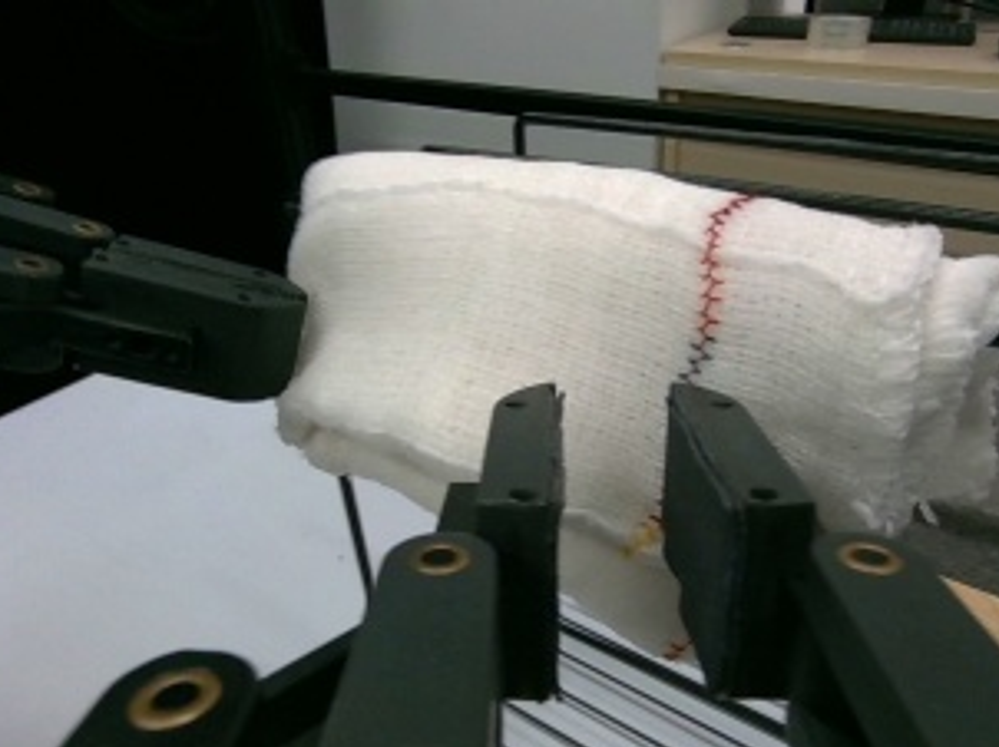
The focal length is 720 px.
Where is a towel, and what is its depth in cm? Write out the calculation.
Pixel: (501, 275)
Opposite edges: (594, 612), (676, 184)
Apparent span = √((676 - 594)² + (612 - 184)²) = 436 px
Physical span ≈ 8.7 cm
Depth = focal length × physical span / apparent span = 720 × 8.7 / 436 = 14.4 cm
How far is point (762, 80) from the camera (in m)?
1.204
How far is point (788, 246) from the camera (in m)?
0.126
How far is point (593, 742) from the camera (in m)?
0.331
